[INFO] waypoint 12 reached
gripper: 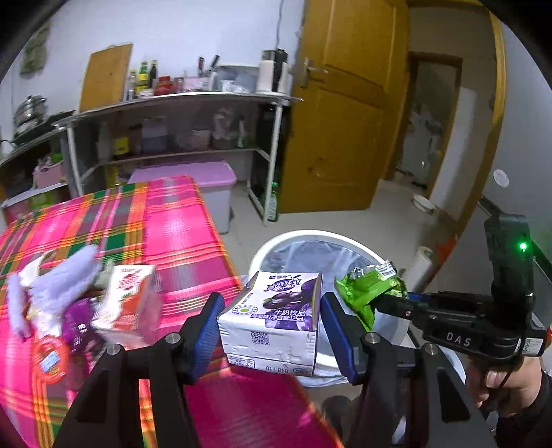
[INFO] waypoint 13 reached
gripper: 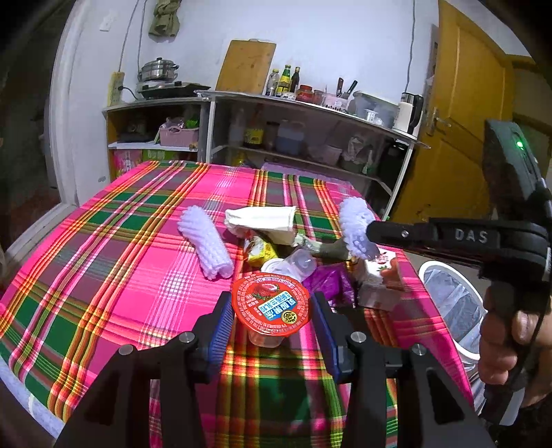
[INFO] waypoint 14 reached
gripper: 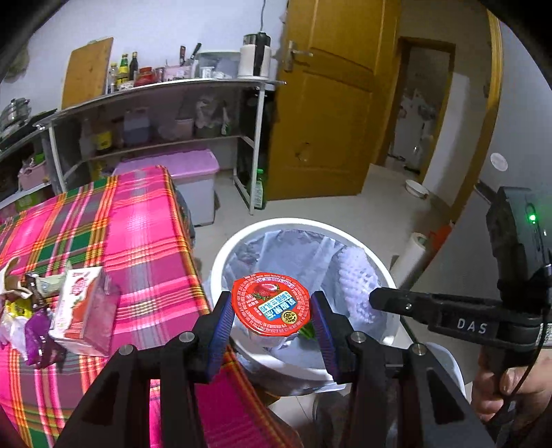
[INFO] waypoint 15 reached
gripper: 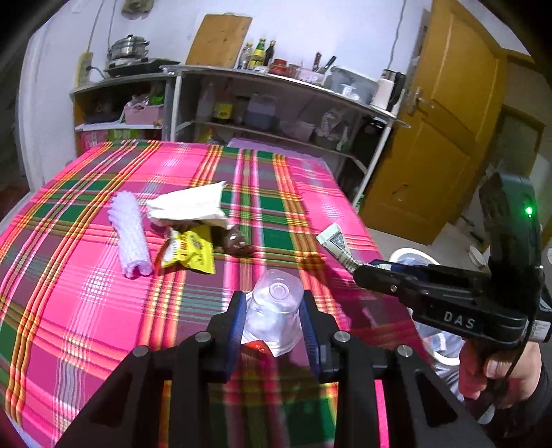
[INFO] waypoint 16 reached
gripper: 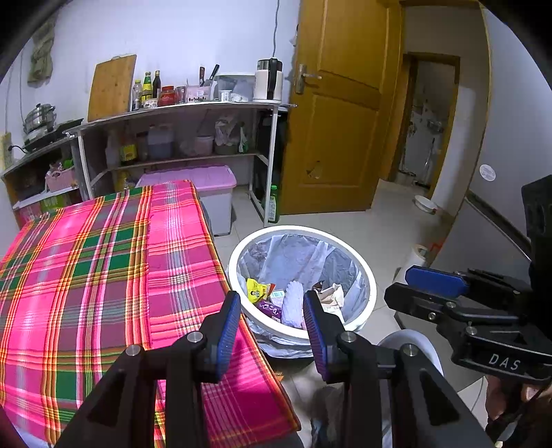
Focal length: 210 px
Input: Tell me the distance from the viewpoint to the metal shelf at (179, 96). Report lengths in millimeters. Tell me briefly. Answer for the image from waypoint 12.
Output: I'd estimate 653 millimeters.
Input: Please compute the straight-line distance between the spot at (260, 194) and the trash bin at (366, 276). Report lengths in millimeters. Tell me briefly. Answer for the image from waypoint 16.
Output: Estimated: 1139 millimeters.
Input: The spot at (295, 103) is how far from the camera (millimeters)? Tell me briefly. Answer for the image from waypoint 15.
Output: Estimated at 1113 millimeters.
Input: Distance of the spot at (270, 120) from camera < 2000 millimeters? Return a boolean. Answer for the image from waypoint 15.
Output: true
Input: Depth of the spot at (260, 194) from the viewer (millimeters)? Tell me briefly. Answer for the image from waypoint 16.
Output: It's roughly 1389 millimeters from the lens.
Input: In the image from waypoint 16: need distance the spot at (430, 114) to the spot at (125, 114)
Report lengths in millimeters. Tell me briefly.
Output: About 3691 millimeters, straight-line.
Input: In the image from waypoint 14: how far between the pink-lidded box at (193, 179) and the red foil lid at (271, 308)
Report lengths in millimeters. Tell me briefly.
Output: 866 millimeters
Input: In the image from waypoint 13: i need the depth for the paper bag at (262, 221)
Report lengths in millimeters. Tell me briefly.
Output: Depth: 227 millimeters.
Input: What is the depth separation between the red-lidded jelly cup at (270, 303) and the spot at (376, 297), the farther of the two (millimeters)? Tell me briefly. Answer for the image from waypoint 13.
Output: by 83 millimeters
